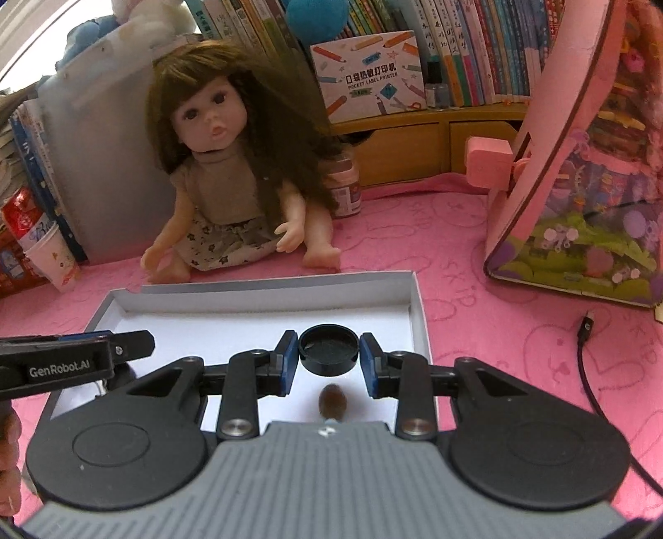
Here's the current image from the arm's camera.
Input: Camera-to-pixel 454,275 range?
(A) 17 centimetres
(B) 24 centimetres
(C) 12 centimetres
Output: B
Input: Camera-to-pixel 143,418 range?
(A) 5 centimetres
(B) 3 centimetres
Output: A
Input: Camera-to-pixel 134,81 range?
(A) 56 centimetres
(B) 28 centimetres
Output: B
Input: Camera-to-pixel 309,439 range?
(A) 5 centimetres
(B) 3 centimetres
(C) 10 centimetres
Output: A
